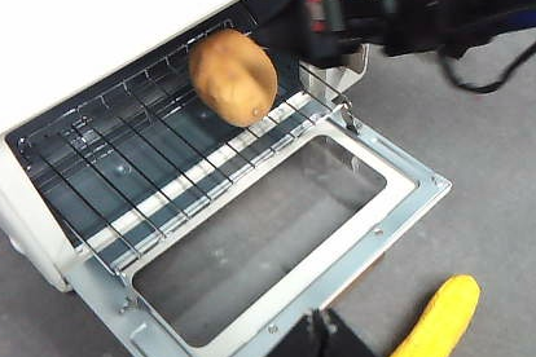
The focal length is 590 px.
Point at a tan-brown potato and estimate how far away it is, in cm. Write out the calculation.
Pixel: (231, 70)
Opposite edges: (199, 41), (268, 111)
Span in the image = √((268 - 199)² + (111 - 41)²) = 98 px
Actual span ≈ 8.1 cm
Distance = focal length · actual span / span in the image = 590 · 8.1 / 98 = 48.8 cm
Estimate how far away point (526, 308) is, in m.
0.502
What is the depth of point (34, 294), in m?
0.504
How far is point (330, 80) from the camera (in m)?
0.594
